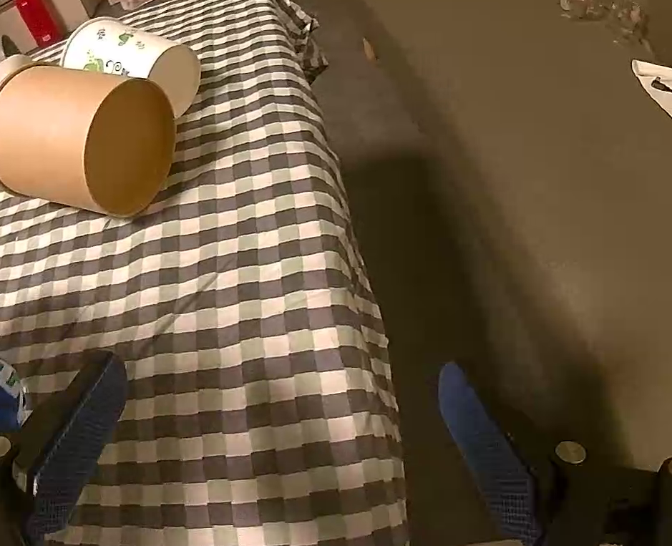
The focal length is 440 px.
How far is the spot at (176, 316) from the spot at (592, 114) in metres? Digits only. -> 0.572
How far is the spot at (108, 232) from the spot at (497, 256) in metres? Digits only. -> 0.410
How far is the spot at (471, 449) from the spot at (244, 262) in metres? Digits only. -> 0.136
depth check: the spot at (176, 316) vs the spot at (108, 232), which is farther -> spot at (108, 232)
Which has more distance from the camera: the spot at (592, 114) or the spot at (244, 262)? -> spot at (592, 114)
